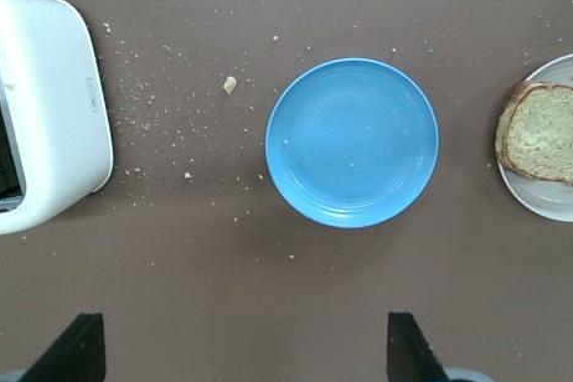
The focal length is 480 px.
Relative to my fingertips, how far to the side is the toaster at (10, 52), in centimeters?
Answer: About 21.6 cm left.
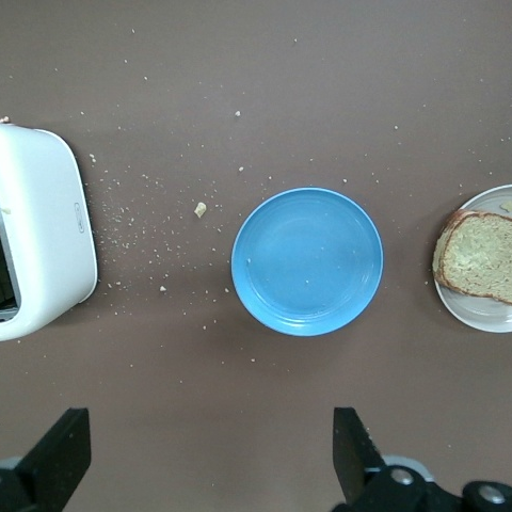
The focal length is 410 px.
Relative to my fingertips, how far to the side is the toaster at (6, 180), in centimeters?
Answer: About 21.0 cm left.
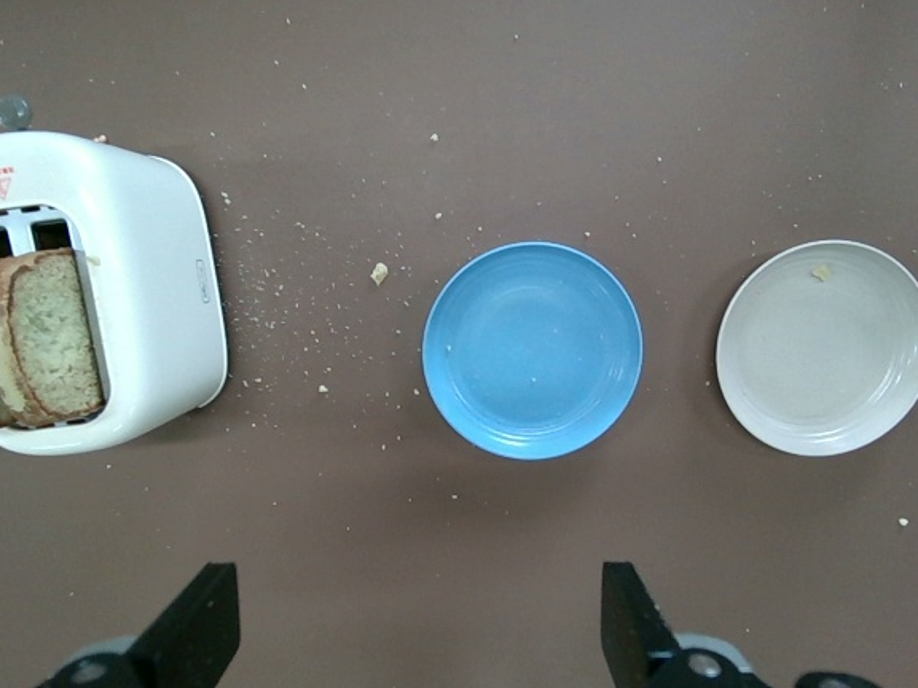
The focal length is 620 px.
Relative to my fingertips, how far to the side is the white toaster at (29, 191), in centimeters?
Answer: About 27.6 cm left.
